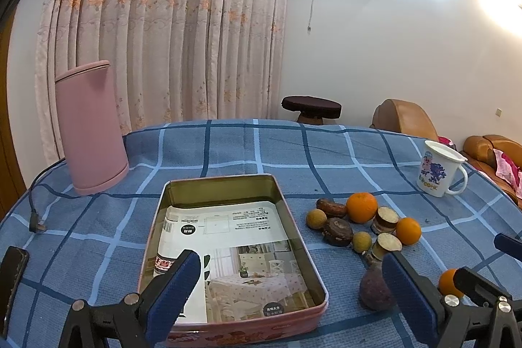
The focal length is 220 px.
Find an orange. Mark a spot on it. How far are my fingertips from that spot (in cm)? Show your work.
Where the fingertips would meet: pixel (289, 246), depth ~ 13.1 cm
Orange: pixel (362, 204), depth ~ 28.6 cm
Ahead = object depth - fingertip depth = 28.6 - 13.1 = 15.5 cm
Right of the fingertips ~ 9.8 cm
Down from the fingertips ~ -1.4 cm
Total distance = sqrt(ahead**2 + right**2 + down**2) = sqrt(15.5**2 + 9.8**2 + (-1.4)**2) = 18.4 cm
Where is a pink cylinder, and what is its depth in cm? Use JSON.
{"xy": [104, 159], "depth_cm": 28.4}
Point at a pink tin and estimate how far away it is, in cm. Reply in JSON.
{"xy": [246, 188], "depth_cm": 30.5}
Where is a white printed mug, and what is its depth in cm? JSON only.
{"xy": [440, 160], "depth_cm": 35.4}
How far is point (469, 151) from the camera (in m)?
1.878
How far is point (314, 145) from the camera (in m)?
0.468
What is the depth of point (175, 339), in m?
0.119
